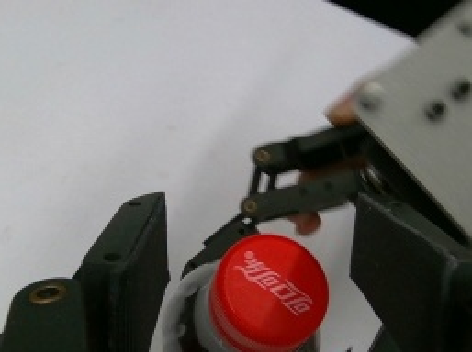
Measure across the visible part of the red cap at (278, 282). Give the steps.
Actual size ≈ 3.1 cm
Edge pixels: (224, 337), (308, 253)
Size in pixels = √((308 - 224)² + (337 - 253)²) = 119 px
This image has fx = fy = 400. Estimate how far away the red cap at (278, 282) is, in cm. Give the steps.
Depth = focal length · actual size / size in pixels = 400 · 3.1 / 119 = 10.4 cm
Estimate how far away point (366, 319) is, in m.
0.303
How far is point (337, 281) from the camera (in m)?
0.312
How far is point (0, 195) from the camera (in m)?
0.295
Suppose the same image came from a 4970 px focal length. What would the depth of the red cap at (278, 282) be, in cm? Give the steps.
Depth = focal length · actual size / size in pixels = 4970 · 3.1 / 119 = 129.5 cm
